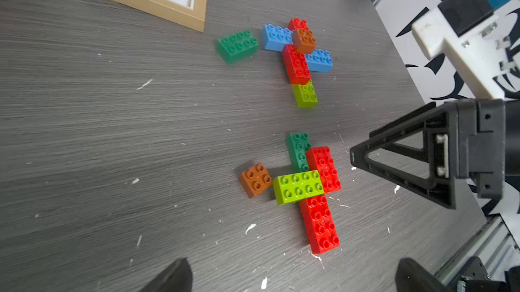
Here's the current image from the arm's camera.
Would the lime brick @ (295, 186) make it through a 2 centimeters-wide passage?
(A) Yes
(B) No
(B)
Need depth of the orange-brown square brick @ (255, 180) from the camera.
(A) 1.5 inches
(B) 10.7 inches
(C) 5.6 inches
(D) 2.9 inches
(B)
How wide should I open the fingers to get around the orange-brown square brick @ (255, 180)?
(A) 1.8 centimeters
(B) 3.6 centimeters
(B)
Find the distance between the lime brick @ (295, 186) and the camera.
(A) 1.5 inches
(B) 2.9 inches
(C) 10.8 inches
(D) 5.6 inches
(C)
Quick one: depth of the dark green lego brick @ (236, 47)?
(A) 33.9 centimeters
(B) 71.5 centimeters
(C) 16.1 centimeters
(A)
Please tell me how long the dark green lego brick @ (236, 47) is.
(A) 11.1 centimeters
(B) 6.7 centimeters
(B)
